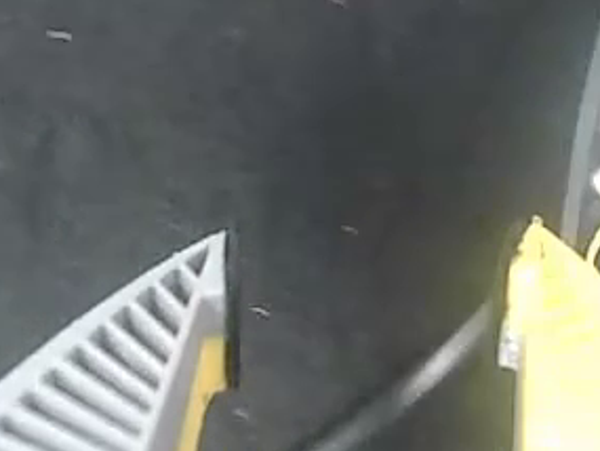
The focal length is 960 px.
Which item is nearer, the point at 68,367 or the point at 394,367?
the point at 68,367

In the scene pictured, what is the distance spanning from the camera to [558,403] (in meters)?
0.097

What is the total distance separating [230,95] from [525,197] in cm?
5.3

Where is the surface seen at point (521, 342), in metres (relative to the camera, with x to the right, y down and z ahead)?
(0.026, 0.013, 0.112)

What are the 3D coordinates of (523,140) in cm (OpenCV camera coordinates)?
(3.8, -1.5, 16.2)

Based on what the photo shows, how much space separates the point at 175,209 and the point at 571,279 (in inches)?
2.79

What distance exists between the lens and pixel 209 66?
161 millimetres

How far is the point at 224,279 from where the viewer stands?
11.9cm

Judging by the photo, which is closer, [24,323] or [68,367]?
[68,367]

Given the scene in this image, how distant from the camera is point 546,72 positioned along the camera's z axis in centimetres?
16.2

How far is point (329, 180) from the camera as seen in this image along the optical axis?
16.2 centimetres

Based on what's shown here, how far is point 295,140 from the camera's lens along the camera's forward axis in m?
0.162

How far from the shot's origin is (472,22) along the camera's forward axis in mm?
162

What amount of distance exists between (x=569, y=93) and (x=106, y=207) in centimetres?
8.1

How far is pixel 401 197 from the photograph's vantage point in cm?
16.3

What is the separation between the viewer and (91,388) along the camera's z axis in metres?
0.099

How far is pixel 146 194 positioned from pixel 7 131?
25mm

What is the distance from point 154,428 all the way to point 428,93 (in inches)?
3.39

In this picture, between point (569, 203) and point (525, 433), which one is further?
point (569, 203)

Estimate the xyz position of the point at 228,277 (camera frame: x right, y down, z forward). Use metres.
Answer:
(-0.009, 0.006, 0.123)

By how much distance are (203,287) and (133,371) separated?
15 millimetres
